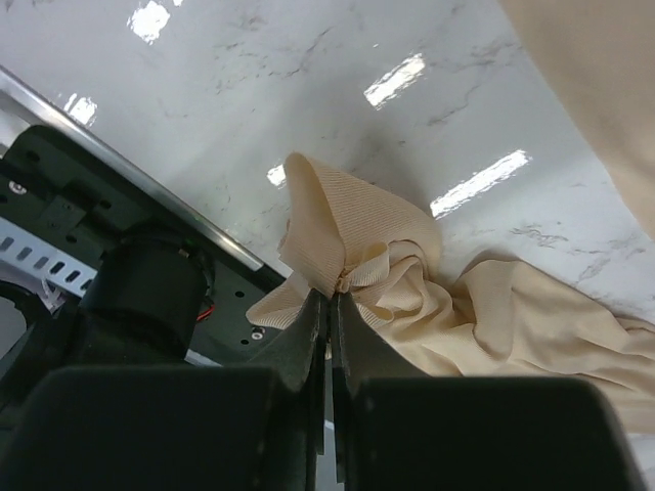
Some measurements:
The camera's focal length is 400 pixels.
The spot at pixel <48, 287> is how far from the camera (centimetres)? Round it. ~28 cm
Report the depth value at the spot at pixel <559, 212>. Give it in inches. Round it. ~10 in
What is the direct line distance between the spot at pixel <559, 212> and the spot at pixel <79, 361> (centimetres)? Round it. ~26 cm
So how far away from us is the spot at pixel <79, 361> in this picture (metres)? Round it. ~0.15 m
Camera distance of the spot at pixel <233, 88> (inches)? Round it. ~8 in
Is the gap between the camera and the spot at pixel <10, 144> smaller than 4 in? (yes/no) no
